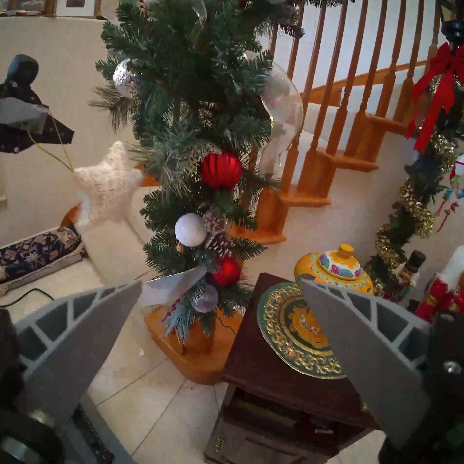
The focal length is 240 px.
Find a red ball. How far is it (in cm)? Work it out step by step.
Position in the image: (220, 170)
Endpoints: (220, 188), (221, 153)
Apparent span = sqrt((221 - 220)**2 + (188 - 153)**2) = 35 px
Real span ~ 6.0 cm
Distance = focal length * real span / apparent span = 240 * 6.0 / 35 = 41.1 cm
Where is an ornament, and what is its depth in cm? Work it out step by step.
Position in the image: (190, 230)
Endpoints: (184, 215), (195, 246)
Apparent span = sqrt((195 - 184)**2 + (246 - 215)**2) = 33 px
Real span ~ 6.8 cm
Distance = focal length * real span / apparent span = 240 * 6.8 / 33 = 49.5 cm
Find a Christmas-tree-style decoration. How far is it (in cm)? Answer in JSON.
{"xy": [194, 109], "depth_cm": 39.6}
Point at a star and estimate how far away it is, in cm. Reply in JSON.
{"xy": [107, 185], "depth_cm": 29.9}
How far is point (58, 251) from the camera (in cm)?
143.4
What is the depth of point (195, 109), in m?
0.398
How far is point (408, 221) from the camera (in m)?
0.870
